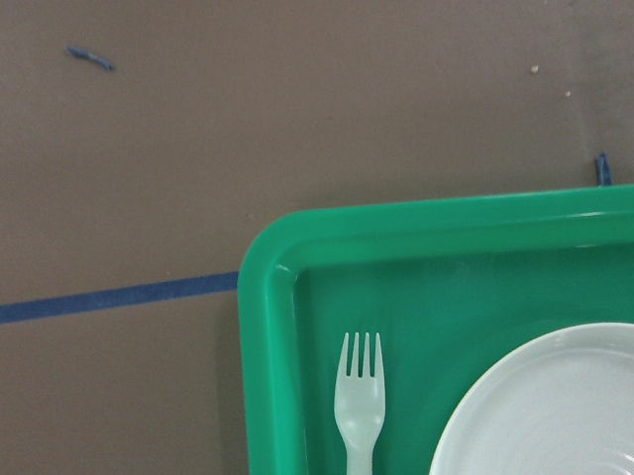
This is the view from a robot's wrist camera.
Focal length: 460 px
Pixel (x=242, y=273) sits 21.8 cm from the camera.
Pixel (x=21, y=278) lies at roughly 25.2 cm from the camera.
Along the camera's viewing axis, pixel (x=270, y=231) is 22.0 cm out.
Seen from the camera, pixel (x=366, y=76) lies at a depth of 26.2 cm.
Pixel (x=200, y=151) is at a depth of 25.9 cm.
